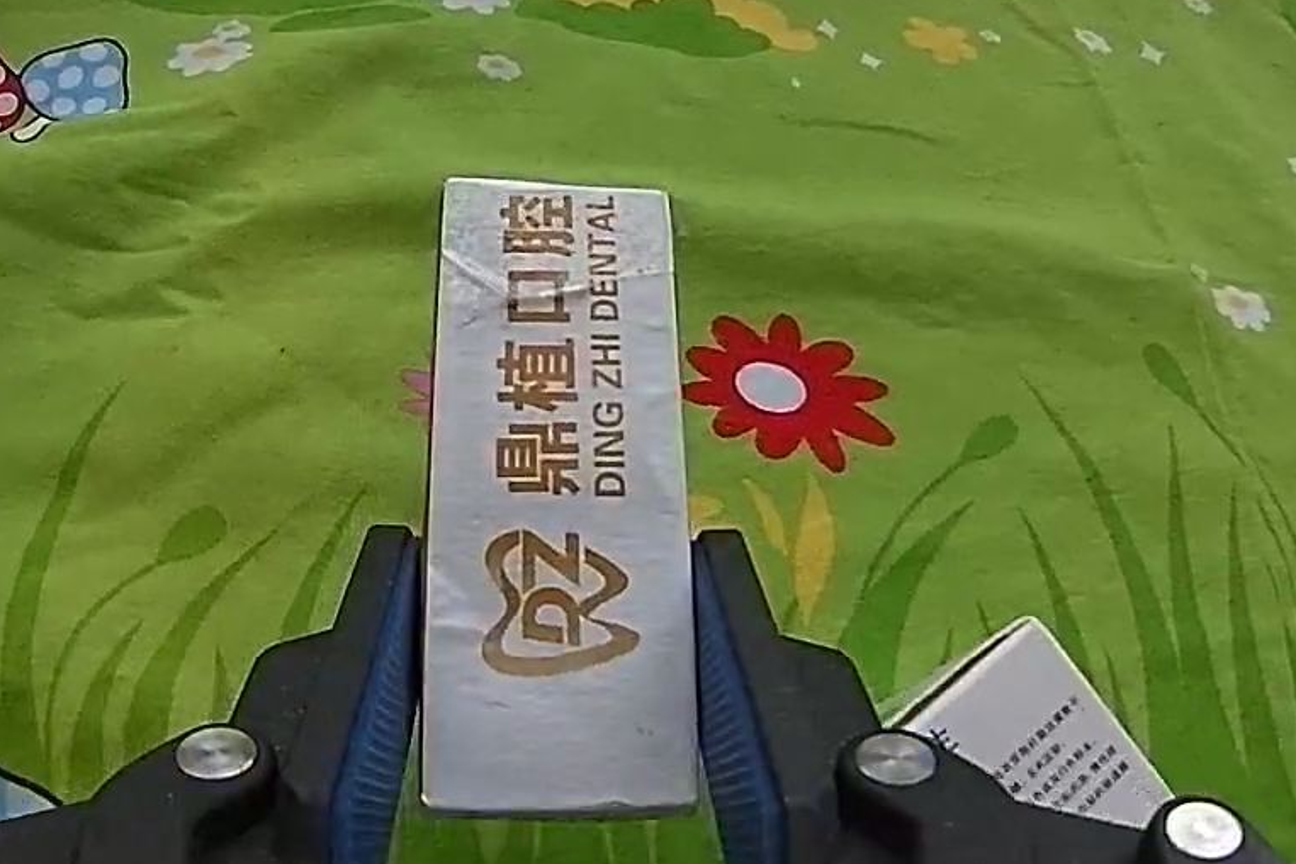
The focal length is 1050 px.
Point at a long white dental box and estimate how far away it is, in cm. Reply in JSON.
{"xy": [554, 469], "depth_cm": 11.7}
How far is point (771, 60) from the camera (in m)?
0.247
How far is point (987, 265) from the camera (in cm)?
21.5
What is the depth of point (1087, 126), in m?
0.246
